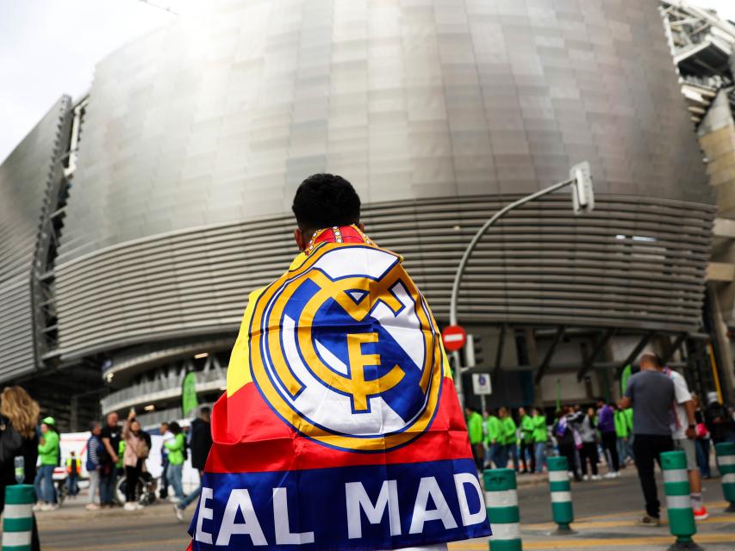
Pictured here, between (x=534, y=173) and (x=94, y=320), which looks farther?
(x=94, y=320)

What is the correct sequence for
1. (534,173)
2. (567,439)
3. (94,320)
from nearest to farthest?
(567,439), (534,173), (94,320)

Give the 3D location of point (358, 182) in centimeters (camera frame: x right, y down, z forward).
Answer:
(-36, -380, 2900)

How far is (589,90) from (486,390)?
62.0 feet

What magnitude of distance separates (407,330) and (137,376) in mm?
39978

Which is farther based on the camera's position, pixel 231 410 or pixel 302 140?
pixel 302 140

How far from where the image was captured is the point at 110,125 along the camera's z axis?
3582cm

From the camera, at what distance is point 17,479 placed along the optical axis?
610 centimetres

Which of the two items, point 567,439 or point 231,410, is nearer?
point 231,410

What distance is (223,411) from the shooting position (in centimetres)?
222

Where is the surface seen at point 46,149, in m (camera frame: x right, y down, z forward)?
(-19.73, -7.74, 43.63)

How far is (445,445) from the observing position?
225 cm

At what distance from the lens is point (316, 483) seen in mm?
2033

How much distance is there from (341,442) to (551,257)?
92.1 feet

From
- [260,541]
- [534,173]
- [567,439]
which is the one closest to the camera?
[260,541]

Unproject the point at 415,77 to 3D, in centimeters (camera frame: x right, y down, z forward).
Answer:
(201, -825, 2974)

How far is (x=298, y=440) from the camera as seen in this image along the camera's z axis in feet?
6.77

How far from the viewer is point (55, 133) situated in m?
43.2

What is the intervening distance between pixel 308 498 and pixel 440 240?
26.9 m

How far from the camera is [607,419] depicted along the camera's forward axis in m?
15.6

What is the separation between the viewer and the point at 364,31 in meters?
30.9

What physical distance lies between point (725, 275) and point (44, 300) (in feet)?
126

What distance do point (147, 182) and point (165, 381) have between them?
32.1 ft
